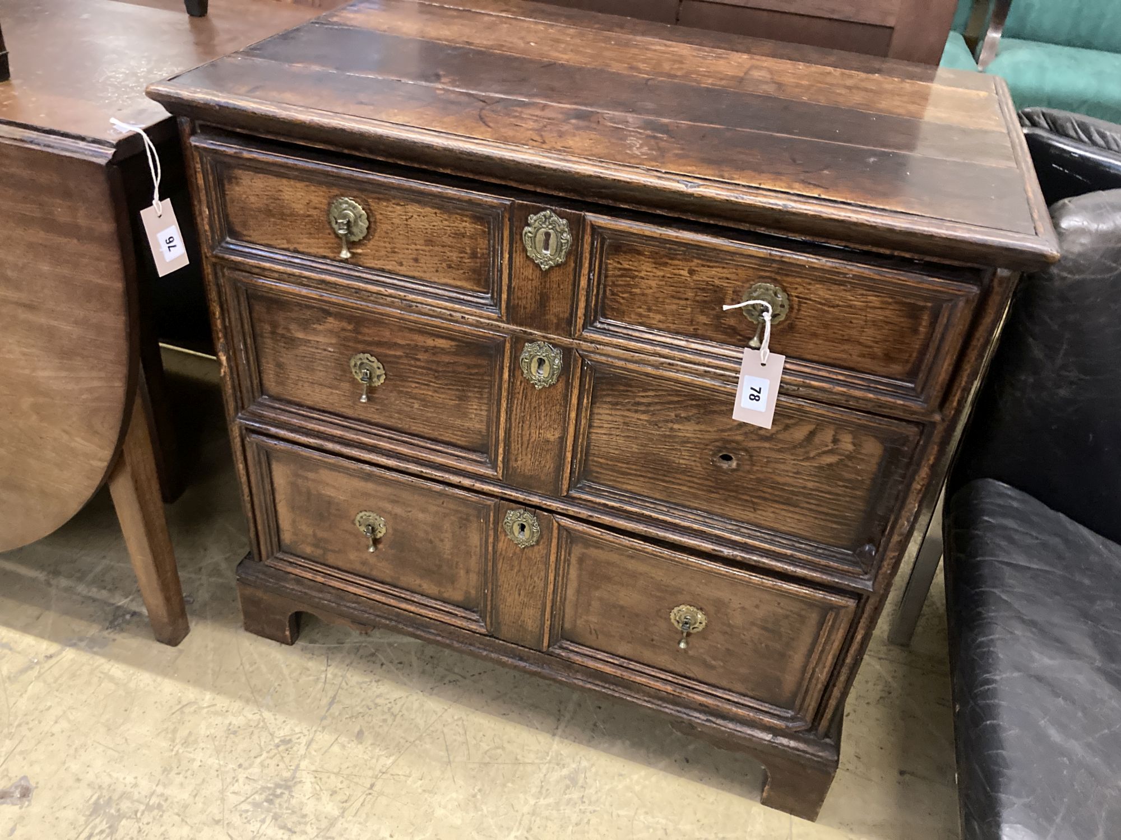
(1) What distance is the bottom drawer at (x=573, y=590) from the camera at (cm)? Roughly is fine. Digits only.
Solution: 144
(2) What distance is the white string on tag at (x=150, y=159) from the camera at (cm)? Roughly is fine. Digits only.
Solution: 130
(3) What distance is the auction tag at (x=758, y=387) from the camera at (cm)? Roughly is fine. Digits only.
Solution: 120
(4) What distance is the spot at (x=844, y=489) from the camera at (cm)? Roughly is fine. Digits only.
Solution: 125
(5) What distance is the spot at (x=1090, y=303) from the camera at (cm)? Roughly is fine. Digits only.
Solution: 131
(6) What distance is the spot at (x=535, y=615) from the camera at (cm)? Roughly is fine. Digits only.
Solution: 147
